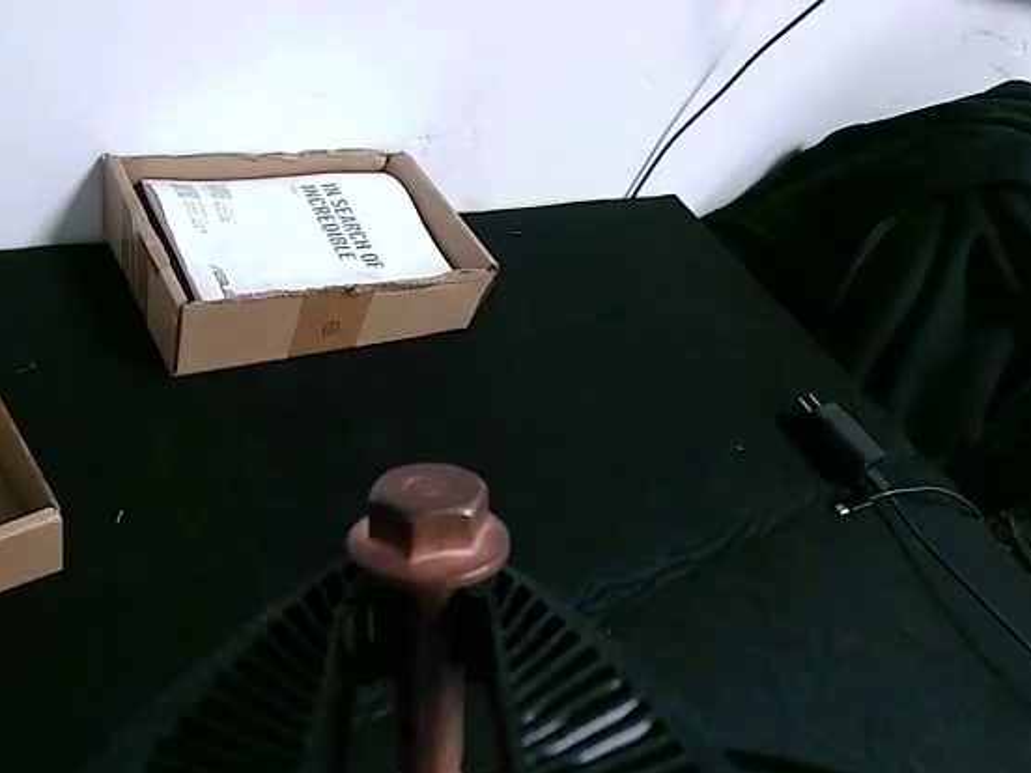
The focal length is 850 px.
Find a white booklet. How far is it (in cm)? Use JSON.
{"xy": [309, 232], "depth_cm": 42.2}
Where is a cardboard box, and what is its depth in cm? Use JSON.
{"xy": [279, 325], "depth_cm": 39.6}
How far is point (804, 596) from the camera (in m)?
0.460
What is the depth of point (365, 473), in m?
0.399
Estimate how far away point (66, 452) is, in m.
0.344
